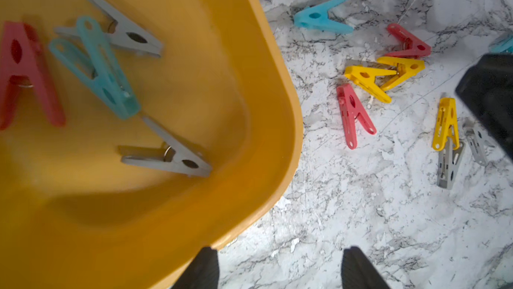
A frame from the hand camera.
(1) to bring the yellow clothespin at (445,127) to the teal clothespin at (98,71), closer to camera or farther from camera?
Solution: Closer
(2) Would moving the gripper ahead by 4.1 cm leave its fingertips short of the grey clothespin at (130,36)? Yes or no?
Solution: Yes
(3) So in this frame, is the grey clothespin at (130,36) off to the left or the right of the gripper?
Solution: Left
